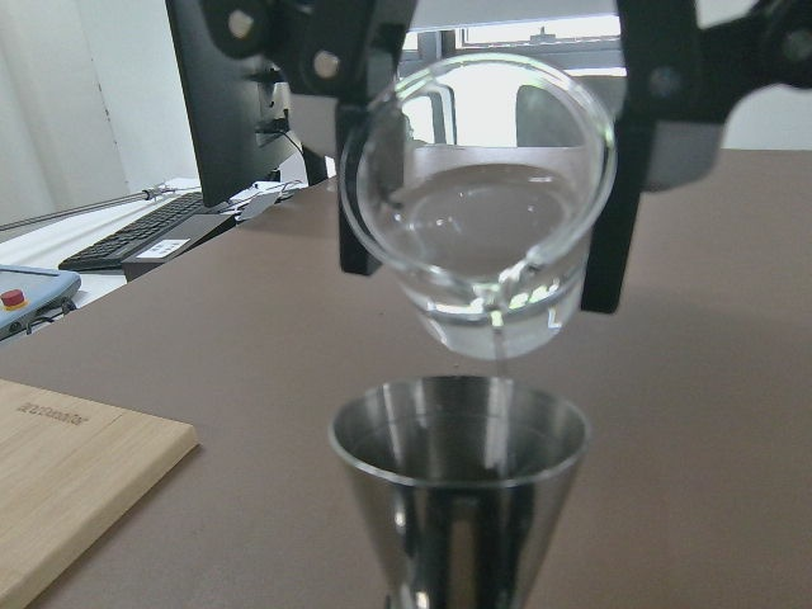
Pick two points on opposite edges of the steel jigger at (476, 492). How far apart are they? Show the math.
True span ≈ 3.8 cm
Edges: (357, 492), (569, 492)
Span in the image = 569 - 357 = 212 px
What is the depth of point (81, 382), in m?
0.525
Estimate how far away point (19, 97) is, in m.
2.174
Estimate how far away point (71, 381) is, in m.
0.529
